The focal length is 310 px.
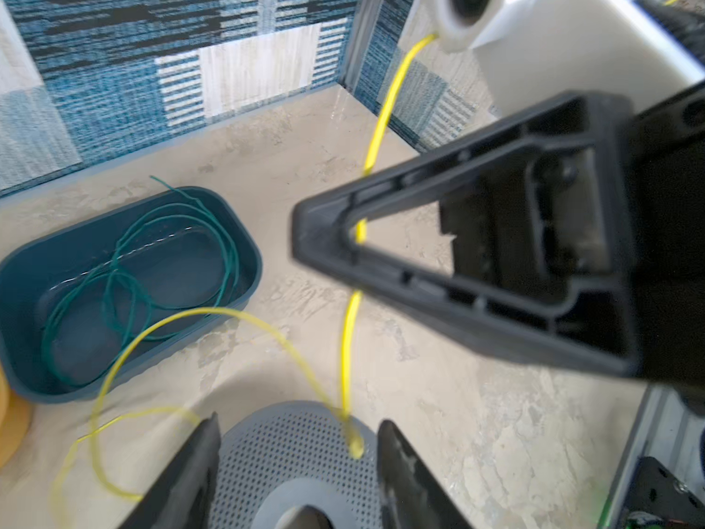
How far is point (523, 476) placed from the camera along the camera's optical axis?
39.6 centimetres

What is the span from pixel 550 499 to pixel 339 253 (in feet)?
1.476

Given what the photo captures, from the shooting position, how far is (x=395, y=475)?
0.262ft

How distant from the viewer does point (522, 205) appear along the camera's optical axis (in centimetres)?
9.7

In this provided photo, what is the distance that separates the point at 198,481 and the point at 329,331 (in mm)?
326

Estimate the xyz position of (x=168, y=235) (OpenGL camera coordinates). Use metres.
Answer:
(-0.245, 0.036, -0.379)

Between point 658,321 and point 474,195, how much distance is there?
5.2cm

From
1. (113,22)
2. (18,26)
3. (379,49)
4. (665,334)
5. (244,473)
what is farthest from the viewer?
(379,49)

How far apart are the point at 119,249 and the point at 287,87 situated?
464 mm

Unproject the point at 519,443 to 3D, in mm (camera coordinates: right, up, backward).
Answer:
(191, -197, -414)

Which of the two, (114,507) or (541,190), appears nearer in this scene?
(541,190)

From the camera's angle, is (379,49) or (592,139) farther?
(379,49)

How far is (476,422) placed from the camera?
0.408 metres

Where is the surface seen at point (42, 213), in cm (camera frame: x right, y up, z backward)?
(-40.4, 6.2, -34.2)

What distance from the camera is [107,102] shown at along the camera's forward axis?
38.8 centimetres

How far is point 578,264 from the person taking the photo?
3.50 inches

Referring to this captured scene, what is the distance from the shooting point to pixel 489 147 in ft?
0.309

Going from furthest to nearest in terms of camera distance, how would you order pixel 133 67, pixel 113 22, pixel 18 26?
1. pixel 133 67
2. pixel 113 22
3. pixel 18 26

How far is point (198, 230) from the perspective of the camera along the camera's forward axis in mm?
398

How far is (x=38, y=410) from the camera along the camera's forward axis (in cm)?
25.6

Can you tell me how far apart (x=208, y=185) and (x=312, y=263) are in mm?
436

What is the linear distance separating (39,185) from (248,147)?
308 millimetres

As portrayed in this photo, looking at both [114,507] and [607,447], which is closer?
[114,507]
